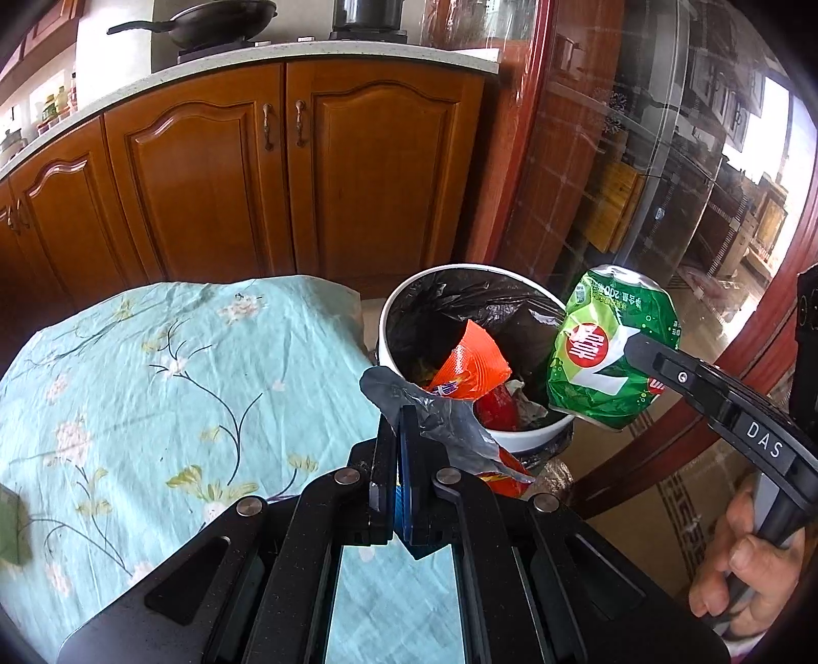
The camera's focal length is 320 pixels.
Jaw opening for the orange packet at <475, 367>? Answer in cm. 2.3
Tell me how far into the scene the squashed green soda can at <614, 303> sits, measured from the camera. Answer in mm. 136
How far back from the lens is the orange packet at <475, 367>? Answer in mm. 123
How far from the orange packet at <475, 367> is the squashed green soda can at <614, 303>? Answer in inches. 3.5
